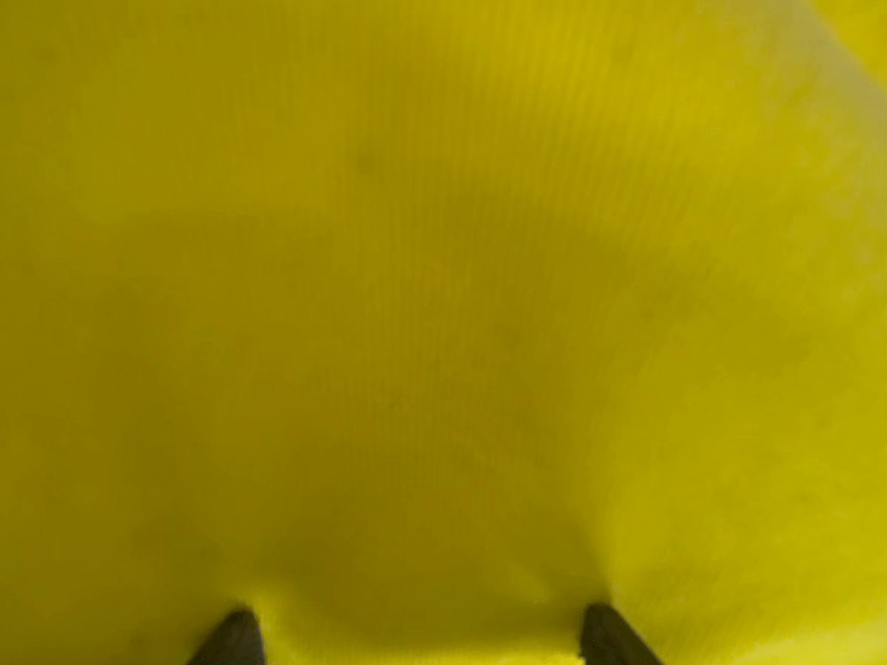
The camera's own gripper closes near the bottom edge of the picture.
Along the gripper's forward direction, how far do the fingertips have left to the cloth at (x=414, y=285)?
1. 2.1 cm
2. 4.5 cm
1. 2.1 cm
